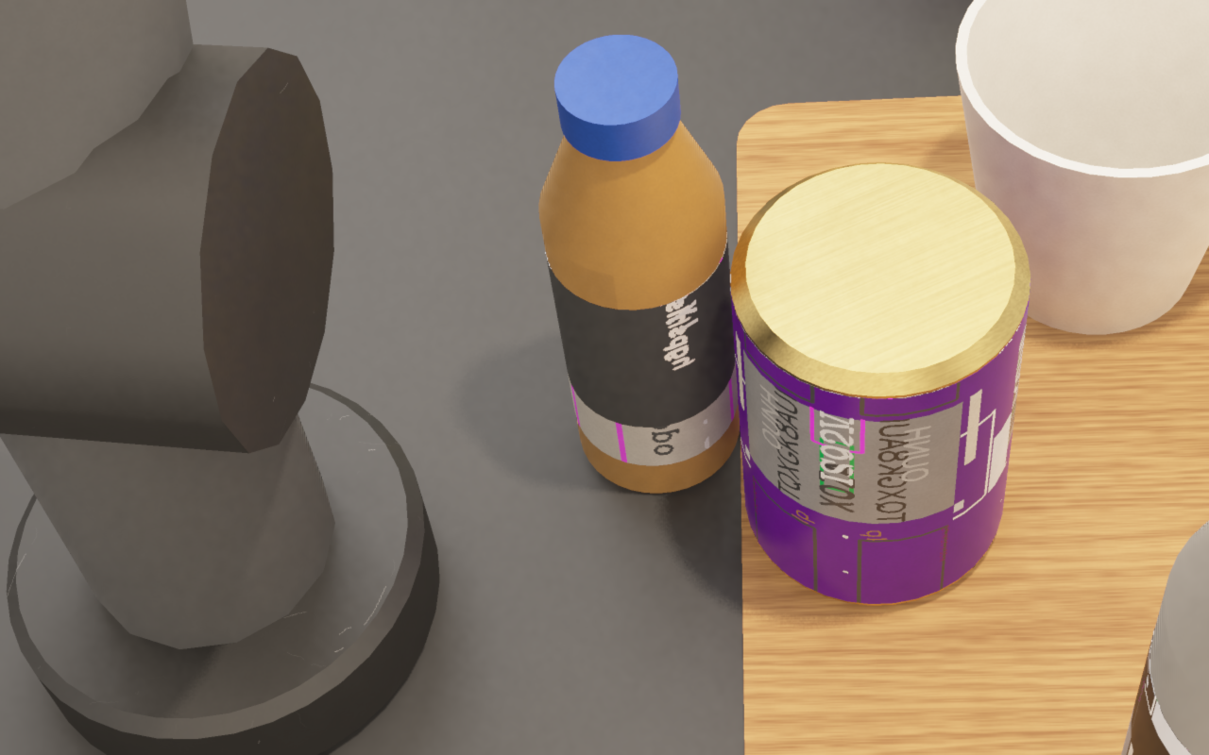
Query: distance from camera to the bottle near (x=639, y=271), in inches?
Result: approx. 20.3 inches
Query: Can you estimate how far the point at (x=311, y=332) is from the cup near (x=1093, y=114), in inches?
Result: approx. 10.9 inches
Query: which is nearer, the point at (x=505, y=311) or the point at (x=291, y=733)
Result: the point at (x=291, y=733)
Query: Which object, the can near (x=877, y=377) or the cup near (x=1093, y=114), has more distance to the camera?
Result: the cup
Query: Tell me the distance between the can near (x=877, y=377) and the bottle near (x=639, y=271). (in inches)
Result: approx. 2.7 inches
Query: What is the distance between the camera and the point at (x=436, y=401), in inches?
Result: approx. 24.8 inches
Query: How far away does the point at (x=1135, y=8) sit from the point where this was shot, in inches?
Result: approx. 23.7 inches
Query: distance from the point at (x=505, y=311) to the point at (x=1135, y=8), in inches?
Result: approx. 8.4 inches
